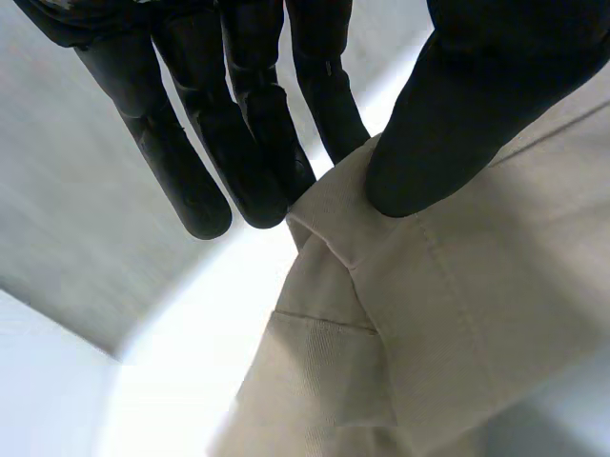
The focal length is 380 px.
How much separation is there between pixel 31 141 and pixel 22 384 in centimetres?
37.0

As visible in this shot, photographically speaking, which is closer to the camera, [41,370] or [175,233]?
[41,370]

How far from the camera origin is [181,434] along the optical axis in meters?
0.396

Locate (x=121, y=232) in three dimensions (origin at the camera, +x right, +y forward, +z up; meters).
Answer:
(-0.335, 0.678, -0.002)

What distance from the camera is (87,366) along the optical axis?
630 millimetres

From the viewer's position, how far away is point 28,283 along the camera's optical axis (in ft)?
2.114

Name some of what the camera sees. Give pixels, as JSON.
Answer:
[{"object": "shorts", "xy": [457, 314]}]

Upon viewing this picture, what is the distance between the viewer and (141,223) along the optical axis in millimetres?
686

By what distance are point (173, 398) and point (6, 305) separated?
36.4cm

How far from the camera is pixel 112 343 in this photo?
71.7 centimetres

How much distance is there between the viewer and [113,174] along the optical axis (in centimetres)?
65.0

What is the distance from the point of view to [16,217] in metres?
0.615

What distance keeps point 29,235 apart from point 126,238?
15.0cm

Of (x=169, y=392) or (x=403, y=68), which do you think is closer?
(x=169, y=392)

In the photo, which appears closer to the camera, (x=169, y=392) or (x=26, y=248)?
(x=169, y=392)

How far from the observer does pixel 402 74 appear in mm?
760

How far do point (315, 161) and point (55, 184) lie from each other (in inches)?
18.06

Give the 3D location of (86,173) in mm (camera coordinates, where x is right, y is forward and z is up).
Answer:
(-376, 635, 99)
